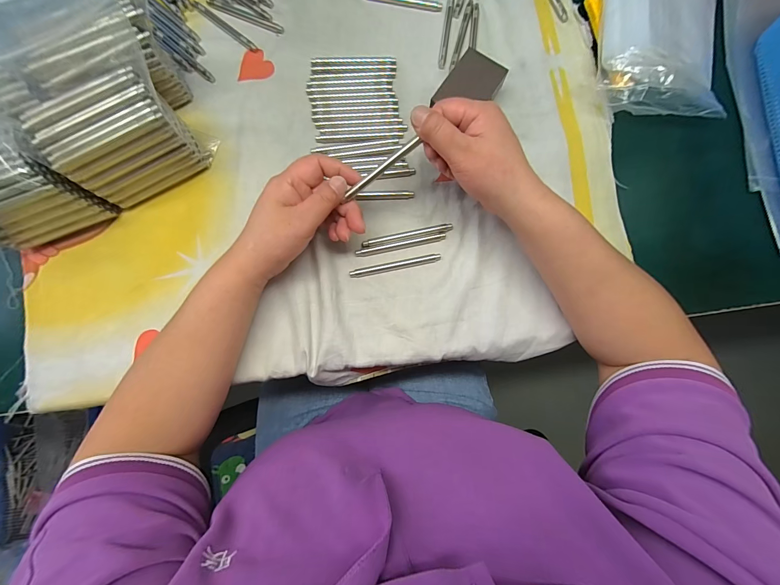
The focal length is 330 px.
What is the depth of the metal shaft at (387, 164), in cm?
27.9
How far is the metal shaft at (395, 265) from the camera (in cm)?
33.7
